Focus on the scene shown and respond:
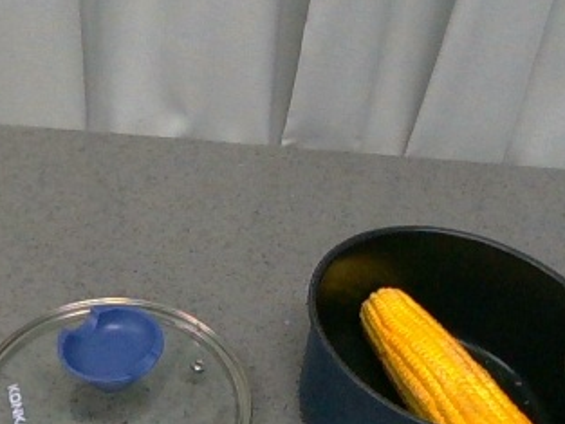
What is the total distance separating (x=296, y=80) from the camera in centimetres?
68.3

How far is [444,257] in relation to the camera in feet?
1.60

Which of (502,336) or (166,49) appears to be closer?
(502,336)

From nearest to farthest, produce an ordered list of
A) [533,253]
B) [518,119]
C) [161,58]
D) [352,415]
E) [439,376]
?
[352,415]
[439,376]
[533,253]
[161,58]
[518,119]

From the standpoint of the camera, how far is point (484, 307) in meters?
0.49

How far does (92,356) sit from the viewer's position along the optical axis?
40.6 cm

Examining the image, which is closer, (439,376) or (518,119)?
(439,376)

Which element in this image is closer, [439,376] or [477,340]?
[439,376]

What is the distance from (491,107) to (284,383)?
379 mm

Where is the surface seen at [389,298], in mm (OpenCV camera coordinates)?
(66, 55, 472)

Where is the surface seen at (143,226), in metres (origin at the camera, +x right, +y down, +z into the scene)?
(-0.117, 0.012, 0.594)

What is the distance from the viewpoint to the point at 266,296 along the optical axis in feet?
1.77

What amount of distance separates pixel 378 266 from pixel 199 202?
0.21 m

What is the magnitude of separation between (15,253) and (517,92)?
0.48 meters

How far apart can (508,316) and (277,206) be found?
0.23m

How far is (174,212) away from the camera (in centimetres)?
61.7

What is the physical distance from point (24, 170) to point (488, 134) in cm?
45.0

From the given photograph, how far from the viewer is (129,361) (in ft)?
1.34

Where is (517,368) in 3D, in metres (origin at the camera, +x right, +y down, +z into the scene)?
(0.150, 0.102, 0.488)

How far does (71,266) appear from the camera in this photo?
1.774 feet

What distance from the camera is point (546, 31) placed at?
691mm

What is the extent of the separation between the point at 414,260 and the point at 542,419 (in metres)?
0.12

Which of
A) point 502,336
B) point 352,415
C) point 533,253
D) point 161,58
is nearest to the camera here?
point 352,415
